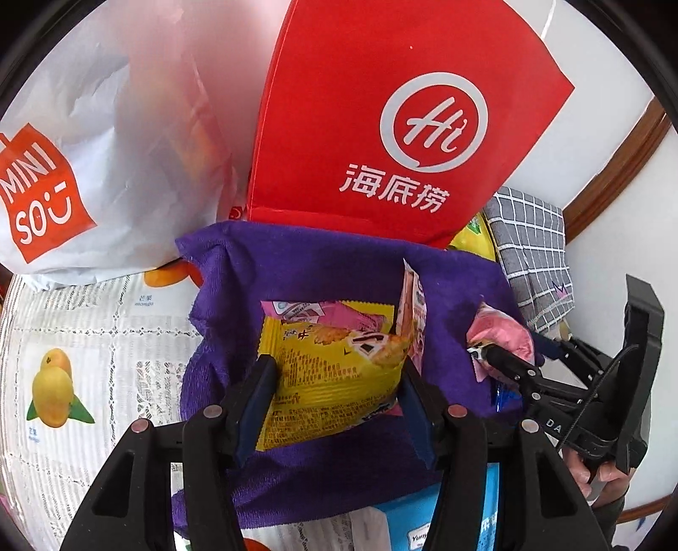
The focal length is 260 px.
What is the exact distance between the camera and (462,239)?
290mm

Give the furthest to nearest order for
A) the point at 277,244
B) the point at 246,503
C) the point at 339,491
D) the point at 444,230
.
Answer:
1. the point at 444,230
2. the point at 277,244
3. the point at 339,491
4. the point at 246,503

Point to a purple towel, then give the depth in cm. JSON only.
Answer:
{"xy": [322, 263], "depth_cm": 22.7}

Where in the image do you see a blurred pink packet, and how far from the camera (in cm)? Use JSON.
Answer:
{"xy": [504, 335], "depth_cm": 19.4}

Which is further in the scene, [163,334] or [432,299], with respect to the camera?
[432,299]

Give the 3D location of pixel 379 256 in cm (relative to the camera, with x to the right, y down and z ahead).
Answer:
(4.2, -3.6, 24.1)

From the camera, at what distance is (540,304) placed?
30.2 centimetres

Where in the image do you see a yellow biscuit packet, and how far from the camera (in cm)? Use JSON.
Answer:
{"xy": [331, 373], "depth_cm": 9.8}

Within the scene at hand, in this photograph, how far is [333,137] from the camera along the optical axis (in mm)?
145

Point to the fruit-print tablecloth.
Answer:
[85, 339]

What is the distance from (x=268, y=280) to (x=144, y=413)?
0.144m

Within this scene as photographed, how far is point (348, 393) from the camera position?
0.321 ft

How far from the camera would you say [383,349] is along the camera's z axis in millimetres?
98

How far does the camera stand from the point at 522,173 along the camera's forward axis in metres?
0.325

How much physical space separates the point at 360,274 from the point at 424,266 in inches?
2.89

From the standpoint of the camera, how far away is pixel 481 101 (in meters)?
0.120

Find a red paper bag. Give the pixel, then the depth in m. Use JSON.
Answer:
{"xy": [382, 106], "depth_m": 0.127}

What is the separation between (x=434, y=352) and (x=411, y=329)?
0.169ft

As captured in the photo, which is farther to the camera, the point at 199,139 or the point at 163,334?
the point at 163,334

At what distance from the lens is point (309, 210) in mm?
201

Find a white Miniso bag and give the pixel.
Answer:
[106, 148]

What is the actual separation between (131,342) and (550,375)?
51.1 cm

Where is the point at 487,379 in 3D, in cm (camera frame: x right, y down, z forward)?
(16.3, 9.1, 23.3)
